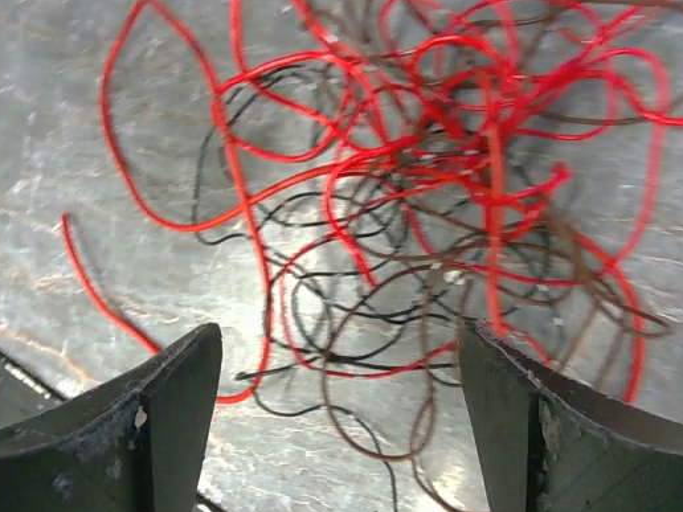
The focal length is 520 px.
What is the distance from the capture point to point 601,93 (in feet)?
0.63

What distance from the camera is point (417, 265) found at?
0.21 meters

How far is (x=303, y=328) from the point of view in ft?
0.75

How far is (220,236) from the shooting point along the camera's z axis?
0.24 meters

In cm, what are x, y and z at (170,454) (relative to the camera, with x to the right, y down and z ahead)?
(-3.6, 4.2, 10.8)

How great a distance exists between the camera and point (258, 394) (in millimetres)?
234

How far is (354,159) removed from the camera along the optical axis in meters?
0.21

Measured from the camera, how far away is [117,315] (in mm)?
254

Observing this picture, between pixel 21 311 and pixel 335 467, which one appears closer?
pixel 335 467

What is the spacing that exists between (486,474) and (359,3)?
18.5 cm

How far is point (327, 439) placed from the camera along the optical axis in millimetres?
225

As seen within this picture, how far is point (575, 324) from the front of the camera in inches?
7.75

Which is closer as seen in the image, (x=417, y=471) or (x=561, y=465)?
(x=561, y=465)

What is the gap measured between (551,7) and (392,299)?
0.13m

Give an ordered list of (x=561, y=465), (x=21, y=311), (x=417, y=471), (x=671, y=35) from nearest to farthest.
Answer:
(x=561, y=465) < (x=671, y=35) < (x=417, y=471) < (x=21, y=311)

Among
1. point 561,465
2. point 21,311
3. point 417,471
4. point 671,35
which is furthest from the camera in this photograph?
point 21,311

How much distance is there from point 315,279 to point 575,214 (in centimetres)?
10.7

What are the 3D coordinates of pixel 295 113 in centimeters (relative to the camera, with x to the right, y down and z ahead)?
(-2.0, -6.1, 22.6)

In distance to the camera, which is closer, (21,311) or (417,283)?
(417,283)

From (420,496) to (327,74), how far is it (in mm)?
183

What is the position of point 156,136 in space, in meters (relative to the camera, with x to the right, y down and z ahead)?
(-0.087, -0.056, 0.245)

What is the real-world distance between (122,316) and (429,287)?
150mm

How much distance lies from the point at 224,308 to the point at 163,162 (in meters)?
0.07
